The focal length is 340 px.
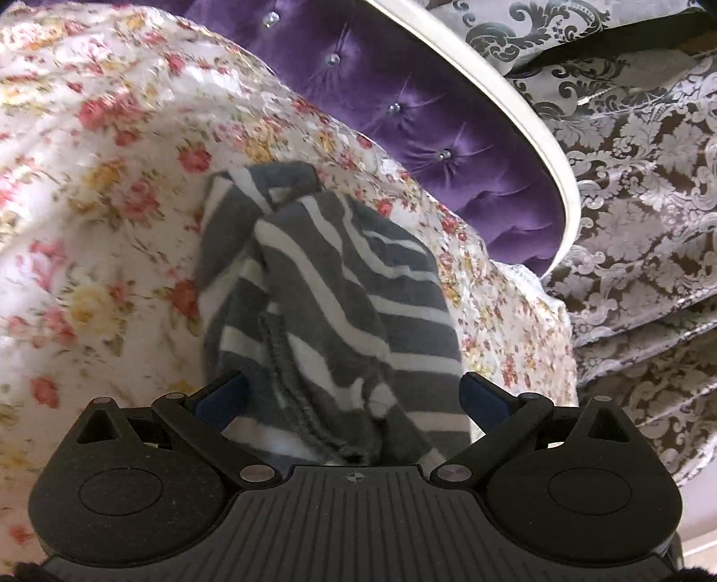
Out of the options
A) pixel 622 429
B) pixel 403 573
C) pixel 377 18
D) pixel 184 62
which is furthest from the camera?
pixel 377 18

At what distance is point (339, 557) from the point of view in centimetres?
3.8

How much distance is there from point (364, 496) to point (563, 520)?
3.6cm

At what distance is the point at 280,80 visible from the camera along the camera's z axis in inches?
11.79

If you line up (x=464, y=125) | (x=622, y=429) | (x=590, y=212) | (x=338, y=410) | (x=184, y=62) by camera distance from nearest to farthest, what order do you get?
(x=622, y=429) → (x=338, y=410) → (x=184, y=62) → (x=464, y=125) → (x=590, y=212)

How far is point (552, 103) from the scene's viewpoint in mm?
314

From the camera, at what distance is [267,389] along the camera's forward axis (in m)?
0.130

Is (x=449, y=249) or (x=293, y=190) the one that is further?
(x=449, y=249)

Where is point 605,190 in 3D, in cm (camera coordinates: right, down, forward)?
(45.3, -19.3, 45.0)

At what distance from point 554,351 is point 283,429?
2.079ft

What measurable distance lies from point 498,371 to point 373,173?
267mm

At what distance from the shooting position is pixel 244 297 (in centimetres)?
14.9

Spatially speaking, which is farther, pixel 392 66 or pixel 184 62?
pixel 392 66

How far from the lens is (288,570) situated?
35 millimetres

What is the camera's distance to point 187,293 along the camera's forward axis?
6.03 inches

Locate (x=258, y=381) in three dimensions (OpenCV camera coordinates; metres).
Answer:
(-0.039, 0.034, 0.130)

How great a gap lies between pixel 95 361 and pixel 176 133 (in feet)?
0.487

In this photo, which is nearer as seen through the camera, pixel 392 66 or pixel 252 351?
pixel 252 351

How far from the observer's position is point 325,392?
0.423ft

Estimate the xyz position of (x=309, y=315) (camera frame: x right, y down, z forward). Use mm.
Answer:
(-20, 8, 149)

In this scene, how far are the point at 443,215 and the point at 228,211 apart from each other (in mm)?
324

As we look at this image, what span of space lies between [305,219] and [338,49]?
0.836 ft

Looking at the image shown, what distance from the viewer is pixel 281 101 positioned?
27.2 centimetres
